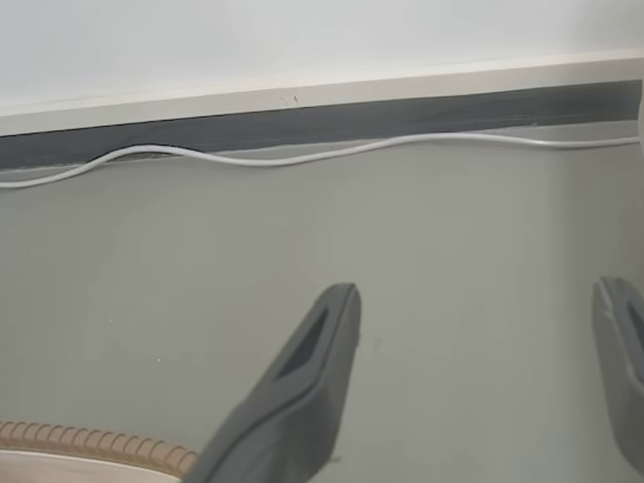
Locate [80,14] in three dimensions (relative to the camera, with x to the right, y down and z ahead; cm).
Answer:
(-21.8, -20.9, 59.6)

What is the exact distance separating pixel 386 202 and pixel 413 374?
19.1 cm

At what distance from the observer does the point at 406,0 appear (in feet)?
1.669

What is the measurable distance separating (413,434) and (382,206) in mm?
234

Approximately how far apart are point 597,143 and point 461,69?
15.4 centimetres

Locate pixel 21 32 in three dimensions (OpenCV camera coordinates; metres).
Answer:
(-0.279, -0.199, 0.624)

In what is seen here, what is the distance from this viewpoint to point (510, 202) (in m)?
0.522

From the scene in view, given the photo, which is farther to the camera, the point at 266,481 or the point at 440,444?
the point at 440,444

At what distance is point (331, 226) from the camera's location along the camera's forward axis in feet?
1.858

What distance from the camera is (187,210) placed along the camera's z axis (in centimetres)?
63.8

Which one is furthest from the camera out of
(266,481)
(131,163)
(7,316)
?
(131,163)

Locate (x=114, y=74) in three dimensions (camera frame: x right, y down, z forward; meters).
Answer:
(-0.204, -0.168, 0.646)

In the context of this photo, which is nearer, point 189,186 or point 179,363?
point 179,363

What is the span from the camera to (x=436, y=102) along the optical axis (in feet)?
1.903

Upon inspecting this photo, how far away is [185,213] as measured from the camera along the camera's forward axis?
2.088ft

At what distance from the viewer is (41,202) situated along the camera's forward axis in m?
0.712

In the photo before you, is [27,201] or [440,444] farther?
[27,201]

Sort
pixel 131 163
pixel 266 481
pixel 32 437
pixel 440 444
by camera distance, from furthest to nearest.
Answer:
pixel 131 163 → pixel 440 444 → pixel 32 437 → pixel 266 481

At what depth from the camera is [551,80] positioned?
0.525 metres

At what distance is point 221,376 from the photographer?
1.610 ft

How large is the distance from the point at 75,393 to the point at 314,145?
1.045 feet

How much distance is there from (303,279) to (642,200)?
1.030 feet

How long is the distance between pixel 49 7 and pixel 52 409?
0.357 meters
